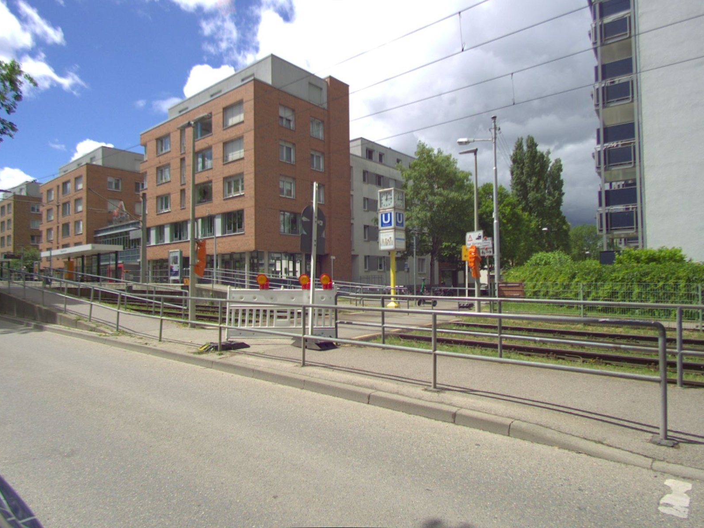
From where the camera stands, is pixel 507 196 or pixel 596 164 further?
pixel 507 196

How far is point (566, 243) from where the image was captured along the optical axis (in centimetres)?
7797

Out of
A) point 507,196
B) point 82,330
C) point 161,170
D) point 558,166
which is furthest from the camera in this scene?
point 558,166

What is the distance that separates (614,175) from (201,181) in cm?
2989

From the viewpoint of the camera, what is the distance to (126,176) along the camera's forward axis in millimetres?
57383

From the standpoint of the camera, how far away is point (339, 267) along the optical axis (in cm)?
3937

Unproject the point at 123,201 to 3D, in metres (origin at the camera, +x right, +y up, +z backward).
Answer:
(-30.07, 8.02, -56.90)

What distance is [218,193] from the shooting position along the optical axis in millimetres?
35420

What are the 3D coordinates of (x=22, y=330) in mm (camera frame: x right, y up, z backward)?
(-8914, -1753, -11625)

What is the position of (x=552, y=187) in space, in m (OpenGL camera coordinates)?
(34.52, 12.88, -76.64)

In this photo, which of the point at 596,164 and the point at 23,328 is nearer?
the point at 23,328

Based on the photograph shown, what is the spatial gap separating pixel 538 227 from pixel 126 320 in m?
68.2

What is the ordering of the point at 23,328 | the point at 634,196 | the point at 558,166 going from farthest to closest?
the point at 558,166 > the point at 634,196 > the point at 23,328

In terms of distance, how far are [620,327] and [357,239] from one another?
33.0 m

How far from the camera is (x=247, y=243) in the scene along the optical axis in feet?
108

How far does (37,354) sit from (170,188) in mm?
35179

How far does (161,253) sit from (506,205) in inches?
1517

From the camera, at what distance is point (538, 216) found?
69887mm

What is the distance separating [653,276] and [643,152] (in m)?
7.50

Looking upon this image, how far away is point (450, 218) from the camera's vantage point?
36.6 meters

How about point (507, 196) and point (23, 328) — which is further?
point (507, 196)

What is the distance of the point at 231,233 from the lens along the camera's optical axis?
34.5 meters

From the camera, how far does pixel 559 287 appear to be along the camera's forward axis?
16.1 meters
